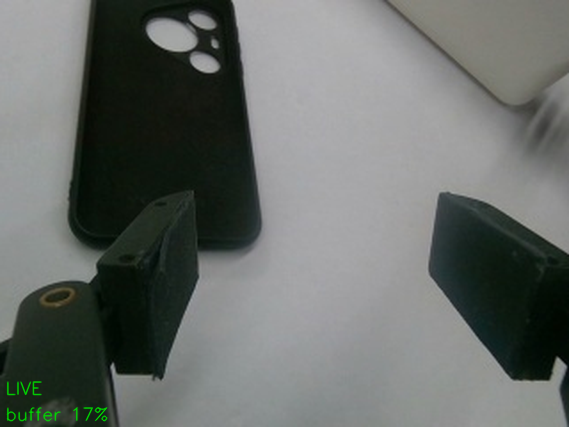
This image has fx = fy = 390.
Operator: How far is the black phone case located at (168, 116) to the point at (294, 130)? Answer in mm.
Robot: They're about 71 millimetres apart.
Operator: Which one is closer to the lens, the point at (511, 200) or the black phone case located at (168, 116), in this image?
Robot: The black phone case located at (168, 116) is closer to the camera.
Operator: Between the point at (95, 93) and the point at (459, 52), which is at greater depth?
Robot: That would be the point at (459, 52).
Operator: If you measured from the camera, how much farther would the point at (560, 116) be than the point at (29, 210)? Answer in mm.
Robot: 209 millimetres farther.
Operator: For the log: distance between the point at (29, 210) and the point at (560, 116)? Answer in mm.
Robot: Somewhere around 420 millimetres.
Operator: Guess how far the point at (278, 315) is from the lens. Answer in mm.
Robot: Roughly 167 millimetres from the viewpoint.
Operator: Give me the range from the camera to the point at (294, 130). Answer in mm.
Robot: Roughly 222 millimetres from the viewpoint.
